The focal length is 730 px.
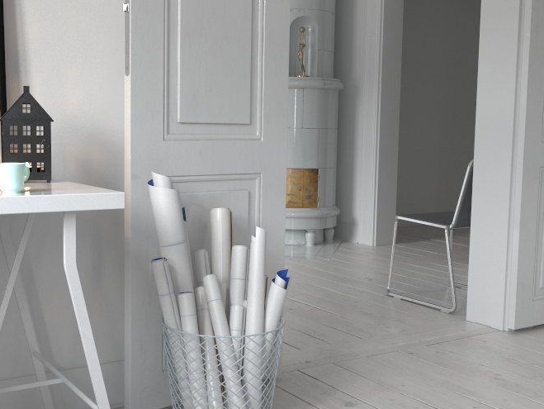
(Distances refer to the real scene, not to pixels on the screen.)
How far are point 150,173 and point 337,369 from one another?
1155 millimetres

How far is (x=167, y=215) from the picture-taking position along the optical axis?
7.06 ft

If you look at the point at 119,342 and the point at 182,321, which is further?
the point at 119,342

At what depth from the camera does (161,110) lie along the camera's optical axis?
2.24 m

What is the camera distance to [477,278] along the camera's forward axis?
143 inches

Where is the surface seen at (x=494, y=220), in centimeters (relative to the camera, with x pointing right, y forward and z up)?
(105, 353, -7)

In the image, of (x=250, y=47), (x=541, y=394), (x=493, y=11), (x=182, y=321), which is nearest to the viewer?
(x=182, y=321)

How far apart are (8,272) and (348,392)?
125 cm

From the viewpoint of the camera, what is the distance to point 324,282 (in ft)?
14.8

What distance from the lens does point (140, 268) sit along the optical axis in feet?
7.36

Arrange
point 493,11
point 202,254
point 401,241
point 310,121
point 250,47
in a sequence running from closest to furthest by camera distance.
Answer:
1. point 202,254
2. point 250,47
3. point 493,11
4. point 310,121
5. point 401,241

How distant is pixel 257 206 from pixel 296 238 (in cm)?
342

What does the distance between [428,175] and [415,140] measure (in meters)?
0.41

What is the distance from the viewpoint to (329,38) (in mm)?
5913

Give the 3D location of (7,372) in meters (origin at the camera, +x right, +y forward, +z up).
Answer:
(-0.81, 2.18, -0.51)

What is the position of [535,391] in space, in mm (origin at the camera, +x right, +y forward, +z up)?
(947, 2711, -673)

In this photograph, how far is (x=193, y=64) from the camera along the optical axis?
2.32m

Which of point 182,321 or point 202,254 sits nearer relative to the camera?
point 182,321

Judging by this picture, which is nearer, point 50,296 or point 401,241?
point 50,296

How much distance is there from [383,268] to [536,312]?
1607mm

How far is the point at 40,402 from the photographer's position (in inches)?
88.7

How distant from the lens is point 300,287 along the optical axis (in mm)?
4352

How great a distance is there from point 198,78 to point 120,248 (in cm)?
61
